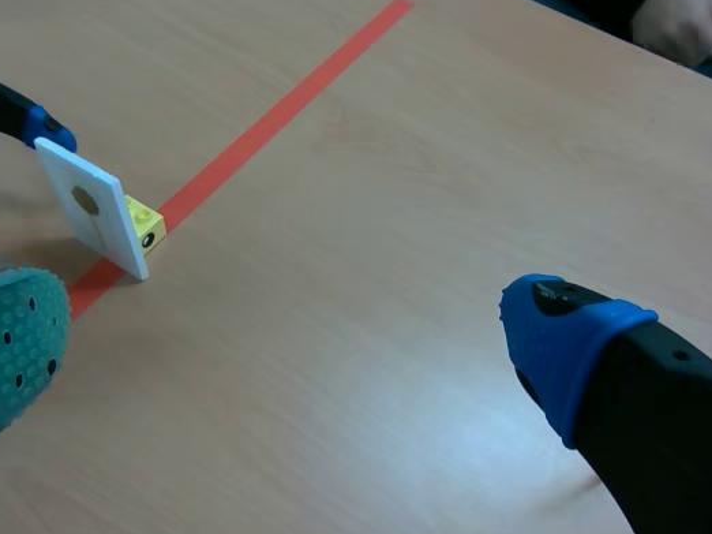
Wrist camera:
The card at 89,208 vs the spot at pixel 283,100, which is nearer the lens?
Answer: The card at 89,208.
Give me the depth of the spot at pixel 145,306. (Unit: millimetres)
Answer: 332 millimetres.
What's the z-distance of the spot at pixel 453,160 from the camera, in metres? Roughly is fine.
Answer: 0.43 metres.
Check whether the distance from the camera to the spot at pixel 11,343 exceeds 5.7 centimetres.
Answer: Yes.
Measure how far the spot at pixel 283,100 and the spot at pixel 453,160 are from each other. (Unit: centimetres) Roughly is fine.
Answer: 15 centimetres.
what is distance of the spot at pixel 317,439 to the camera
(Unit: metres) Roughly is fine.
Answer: 0.30 metres.
